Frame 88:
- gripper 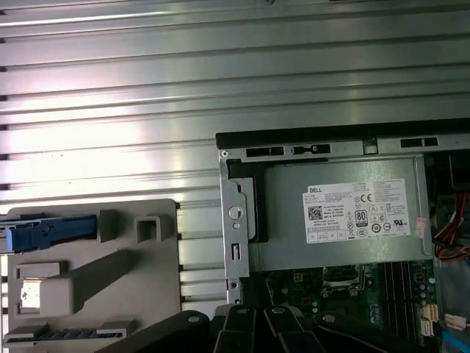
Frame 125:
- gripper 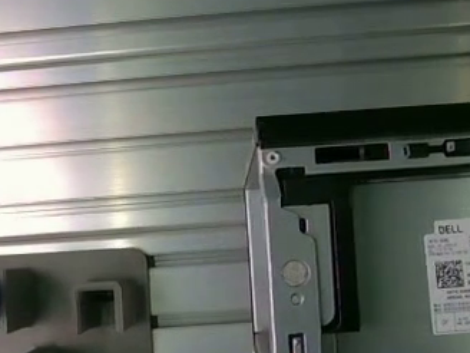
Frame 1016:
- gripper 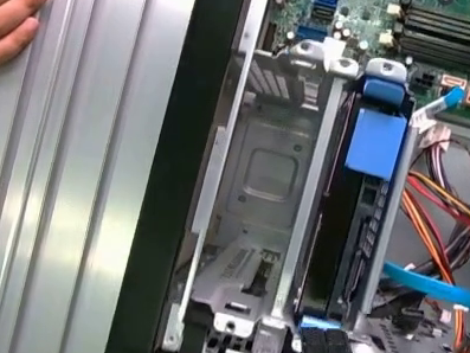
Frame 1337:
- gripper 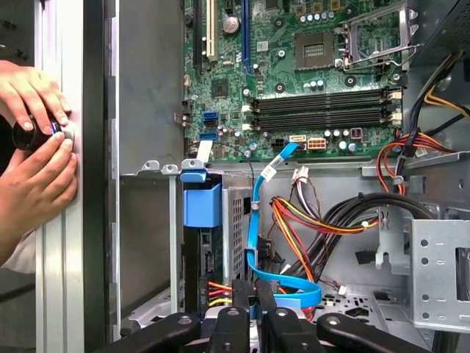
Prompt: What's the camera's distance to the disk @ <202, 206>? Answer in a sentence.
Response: I'd say 205mm.

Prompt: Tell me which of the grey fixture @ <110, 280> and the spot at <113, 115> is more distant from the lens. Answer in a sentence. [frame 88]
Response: It's the spot at <113, 115>.

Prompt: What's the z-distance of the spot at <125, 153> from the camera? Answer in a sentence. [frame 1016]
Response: It's 376mm away.

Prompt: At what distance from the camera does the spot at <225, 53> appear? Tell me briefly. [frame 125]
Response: Somewhere near 387mm.

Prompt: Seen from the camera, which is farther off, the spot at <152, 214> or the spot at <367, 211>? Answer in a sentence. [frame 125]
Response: It would be the spot at <152, 214>.

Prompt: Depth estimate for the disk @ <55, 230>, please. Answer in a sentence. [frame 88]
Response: I'd say 259mm.

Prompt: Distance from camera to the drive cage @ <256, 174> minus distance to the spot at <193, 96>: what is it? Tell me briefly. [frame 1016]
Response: 170mm behind.

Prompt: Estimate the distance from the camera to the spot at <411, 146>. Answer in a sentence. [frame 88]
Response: It's roughly 209mm from the lens.

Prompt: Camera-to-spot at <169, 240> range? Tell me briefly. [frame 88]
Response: Estimated at 368mm.

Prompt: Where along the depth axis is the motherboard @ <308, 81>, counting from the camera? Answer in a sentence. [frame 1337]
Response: I'd estimate 323mm.

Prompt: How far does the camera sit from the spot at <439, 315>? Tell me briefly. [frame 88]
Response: About 351mm from the camera.

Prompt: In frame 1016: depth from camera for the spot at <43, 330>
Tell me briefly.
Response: Depth: 390mm.

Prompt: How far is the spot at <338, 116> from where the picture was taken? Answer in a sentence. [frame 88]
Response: I'd estimate 379mm.

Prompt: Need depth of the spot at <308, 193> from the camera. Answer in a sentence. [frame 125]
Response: The spot at <308, 193> sits about 205mm away.

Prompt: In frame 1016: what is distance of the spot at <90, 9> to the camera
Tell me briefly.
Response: Close to 376mm.

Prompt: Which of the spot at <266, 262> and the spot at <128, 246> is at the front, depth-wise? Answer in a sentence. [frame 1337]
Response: The spot at <128, 246> is nearer.

